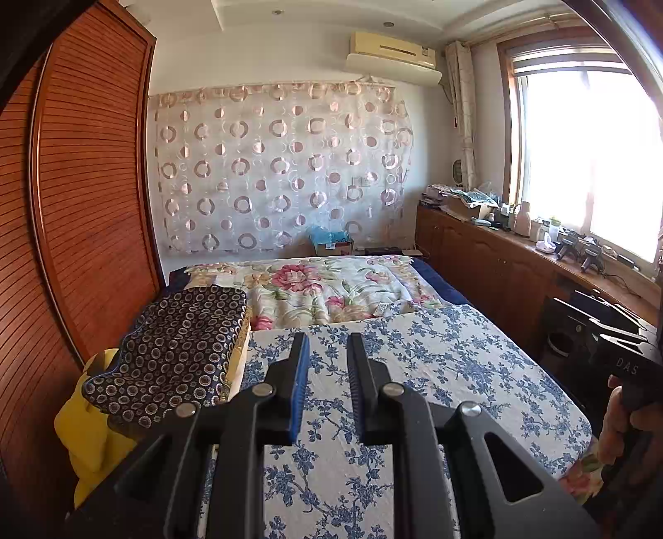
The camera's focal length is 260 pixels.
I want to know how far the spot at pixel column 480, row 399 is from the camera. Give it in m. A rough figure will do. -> 0.33
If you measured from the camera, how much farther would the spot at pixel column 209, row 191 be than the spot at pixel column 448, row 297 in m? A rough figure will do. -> 0.71
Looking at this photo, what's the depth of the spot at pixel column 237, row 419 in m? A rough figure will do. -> 0.06
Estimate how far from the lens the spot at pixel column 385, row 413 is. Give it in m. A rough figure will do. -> 0.07
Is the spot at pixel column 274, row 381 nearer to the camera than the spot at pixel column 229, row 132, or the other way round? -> spot at pixel column 274, row 381
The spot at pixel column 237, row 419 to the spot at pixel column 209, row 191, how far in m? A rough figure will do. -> 2.15
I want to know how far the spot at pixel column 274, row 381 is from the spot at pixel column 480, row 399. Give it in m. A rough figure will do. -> 0.40
